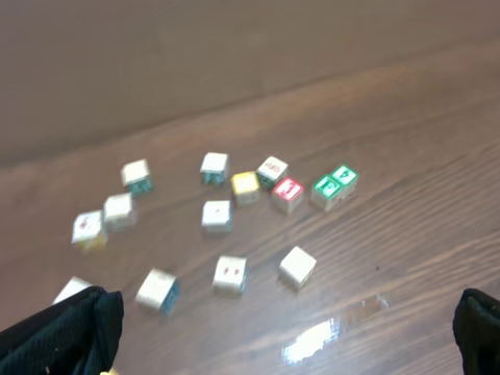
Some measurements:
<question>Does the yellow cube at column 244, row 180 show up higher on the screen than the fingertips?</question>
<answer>Yes.</answer>
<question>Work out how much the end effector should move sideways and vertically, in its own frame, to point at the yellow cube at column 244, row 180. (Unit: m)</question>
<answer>Left by 0.042 m, then down by 0.116 m.</answer>
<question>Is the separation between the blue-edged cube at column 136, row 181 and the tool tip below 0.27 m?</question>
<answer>No.</answer>
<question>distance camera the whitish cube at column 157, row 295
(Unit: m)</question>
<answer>0.355 m.</answer>
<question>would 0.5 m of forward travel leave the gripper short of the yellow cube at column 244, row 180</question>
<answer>No.</answer>
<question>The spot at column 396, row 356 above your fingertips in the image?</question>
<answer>No.</answer>
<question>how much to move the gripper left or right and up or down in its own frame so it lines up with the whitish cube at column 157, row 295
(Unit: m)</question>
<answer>Left by 0.124 m, then down by 0.185 m.</answer>
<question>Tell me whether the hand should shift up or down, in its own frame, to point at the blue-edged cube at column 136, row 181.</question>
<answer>Down.</answer>
